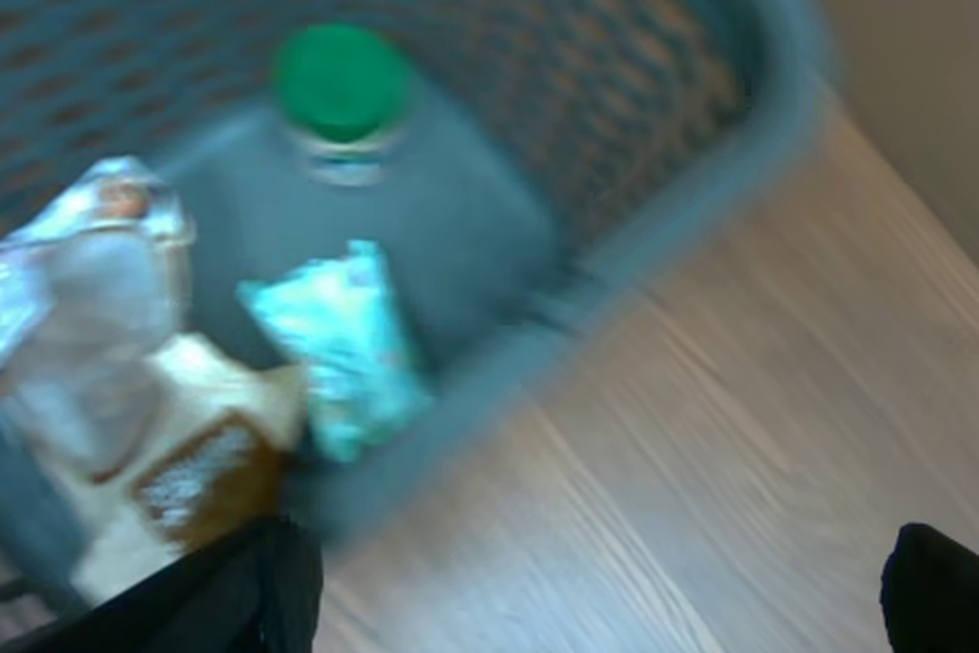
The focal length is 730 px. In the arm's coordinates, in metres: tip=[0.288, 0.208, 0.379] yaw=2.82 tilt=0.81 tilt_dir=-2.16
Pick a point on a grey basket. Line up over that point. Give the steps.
Grey basket: pixel (601, 18)
Where the gripper would land: (425, 541)
Error right in the picture ≈ 0.053 m
Error up in the picture ≈ 0.244 m
Picture right, in the arm's axes = (cos(yaw), sin(yaw)) = (cos(2.82), sin(2.82)) = (-0.949, 0.316)
Picture up, in the arm's axes = (-sin(yaw), cos(yaw)) = (-0.316, -0.949)
Move = error right · picture right + error up · picture up = 0.053 · (-0.949, 0.316) + 0.244 · (-0.316, -0.949) = (-0.127, -0.215) m
New position = tip + move = (0.288, 0.208) + (-0.127, -0.215) = (0.161, -0.007) m
Length of the move = √((-0.127)² + (-0.215)²) = 0.250 m
Lined up to begin with (within 0.02 m)? 0.250 ≥ 0.02, so no
